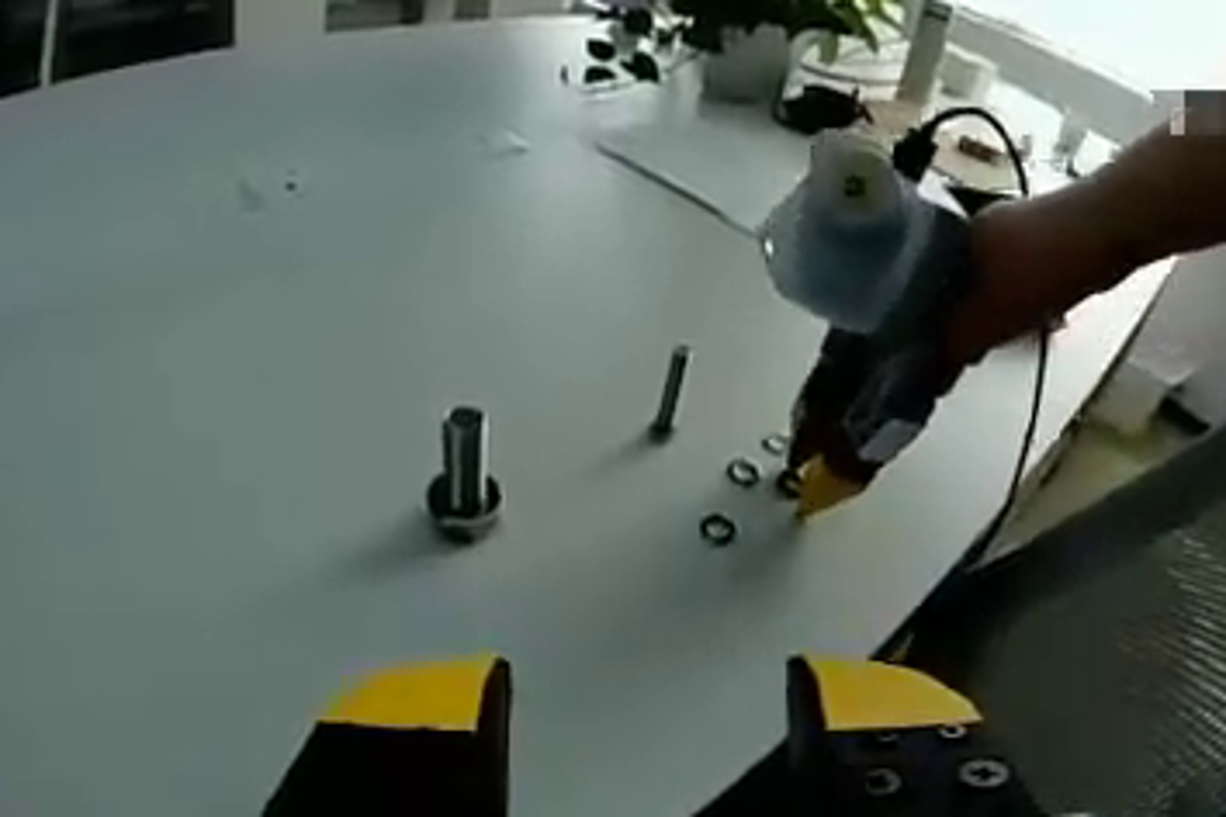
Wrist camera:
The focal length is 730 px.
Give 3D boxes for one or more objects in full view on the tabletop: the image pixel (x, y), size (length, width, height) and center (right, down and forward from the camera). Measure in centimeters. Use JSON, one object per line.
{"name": "metal bolt", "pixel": [462, 434], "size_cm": [2.0, 1.7, 6.7], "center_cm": [-6.9, 3.4, 33.7]}

